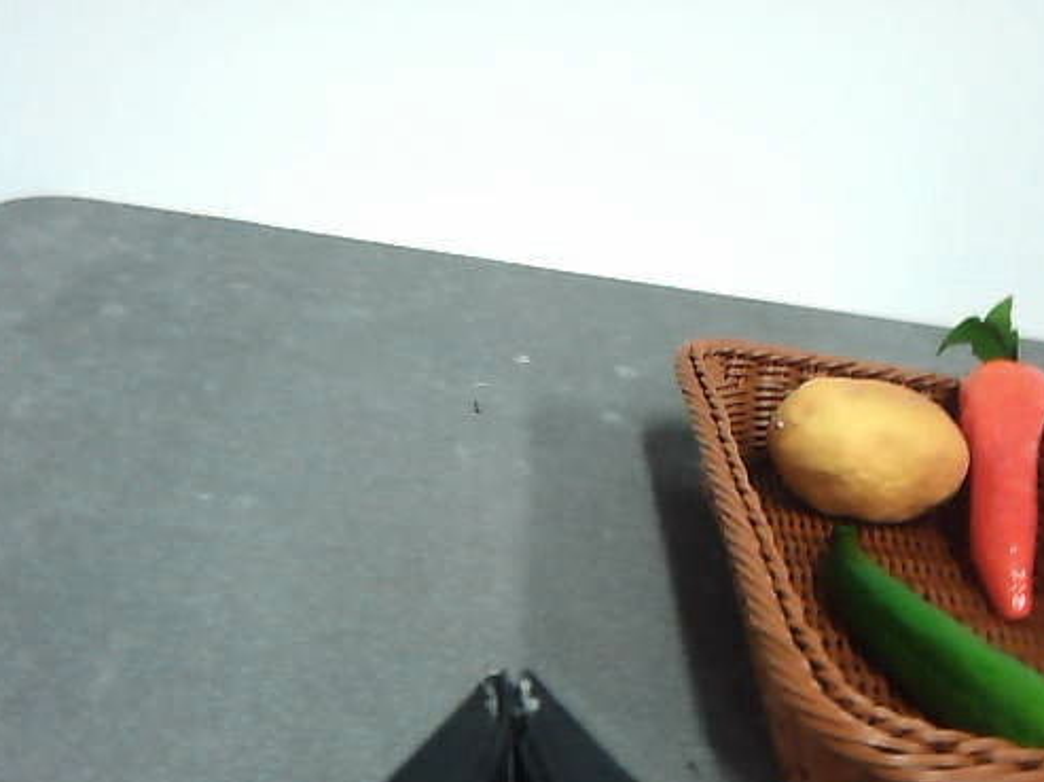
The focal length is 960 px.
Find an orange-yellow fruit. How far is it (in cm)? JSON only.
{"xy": [869, 450], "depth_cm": 40.3}
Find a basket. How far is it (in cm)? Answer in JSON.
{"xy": [816, 700], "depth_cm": 24.9}
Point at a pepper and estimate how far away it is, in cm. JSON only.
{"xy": [960, 664], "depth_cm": 31.4}
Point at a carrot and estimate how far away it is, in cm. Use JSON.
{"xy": [1009, 484], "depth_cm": 41.3}
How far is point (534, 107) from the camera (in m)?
0.69
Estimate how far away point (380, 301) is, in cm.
62.0
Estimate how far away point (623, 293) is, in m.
0.72
